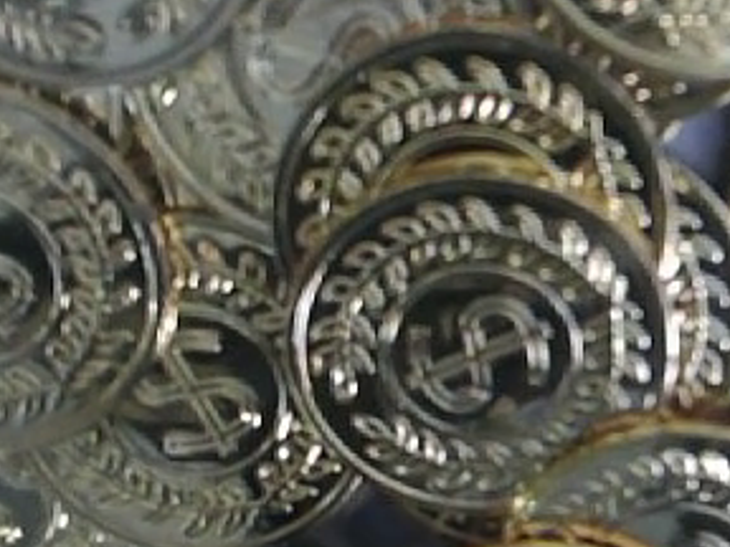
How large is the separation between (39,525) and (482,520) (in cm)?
4.0

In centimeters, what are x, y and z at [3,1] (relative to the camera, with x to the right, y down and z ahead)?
(-2.7, -2.0, 10.0)

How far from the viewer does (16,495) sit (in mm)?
115

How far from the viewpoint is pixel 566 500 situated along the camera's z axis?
107 millimetres

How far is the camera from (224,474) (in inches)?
4.43

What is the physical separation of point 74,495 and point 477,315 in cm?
4.0

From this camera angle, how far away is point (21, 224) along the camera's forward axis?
10.6 cm

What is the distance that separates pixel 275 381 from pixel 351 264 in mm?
14

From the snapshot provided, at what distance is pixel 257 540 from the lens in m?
0.115

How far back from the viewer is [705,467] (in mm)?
104

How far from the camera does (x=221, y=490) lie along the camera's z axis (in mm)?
113

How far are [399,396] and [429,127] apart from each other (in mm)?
23

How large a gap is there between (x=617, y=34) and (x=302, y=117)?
0.084 feet

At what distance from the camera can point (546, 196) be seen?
0.098 m

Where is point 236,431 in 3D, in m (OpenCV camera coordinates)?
(-0.011, 0.014, 0.111)

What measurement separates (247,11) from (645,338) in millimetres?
40

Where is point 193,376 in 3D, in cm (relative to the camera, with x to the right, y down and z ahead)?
(-1.4, 0.9, 11.0)

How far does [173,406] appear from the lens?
4.36 inches
